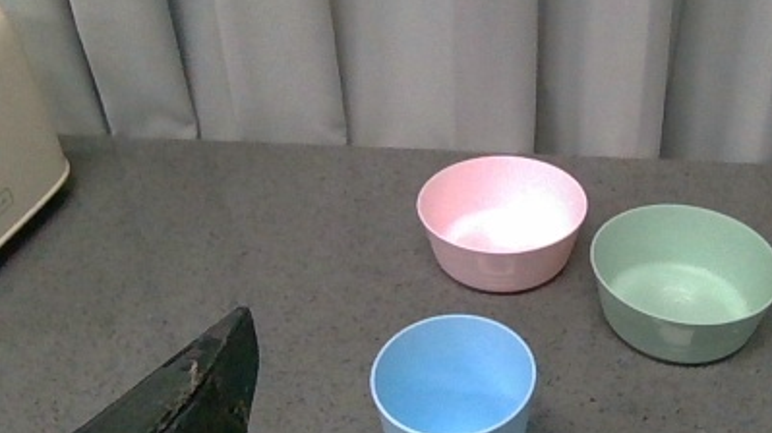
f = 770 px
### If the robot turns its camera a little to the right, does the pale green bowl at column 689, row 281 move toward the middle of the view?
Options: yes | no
yes

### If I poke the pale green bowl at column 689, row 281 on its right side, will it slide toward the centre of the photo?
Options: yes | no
yes

